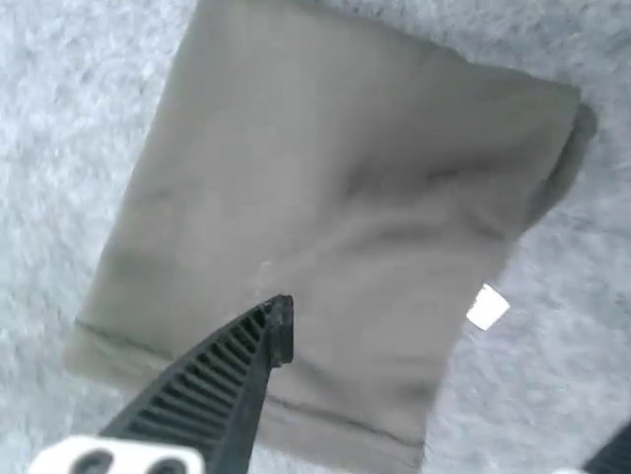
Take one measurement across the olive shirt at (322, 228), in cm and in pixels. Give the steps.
True size ≈ 15.9 cm
Opposite edges: (139, 159), (478, 288)
Size in the image = √((478 − 139)² + (288 − 159)²) = 363 px
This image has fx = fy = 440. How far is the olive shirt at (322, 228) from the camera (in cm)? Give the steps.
Distance = focal length × true size ÷ size in the image = 440 × 15.9 ÷ 363 = 19.3 cm
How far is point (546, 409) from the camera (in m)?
0.181
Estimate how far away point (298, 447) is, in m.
0.208
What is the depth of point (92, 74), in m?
0.204
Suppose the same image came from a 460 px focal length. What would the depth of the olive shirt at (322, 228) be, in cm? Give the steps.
Distance = focal length × true size ÷ size in the image = 460 × 15.9 ÷ 363 = 20.1 cm
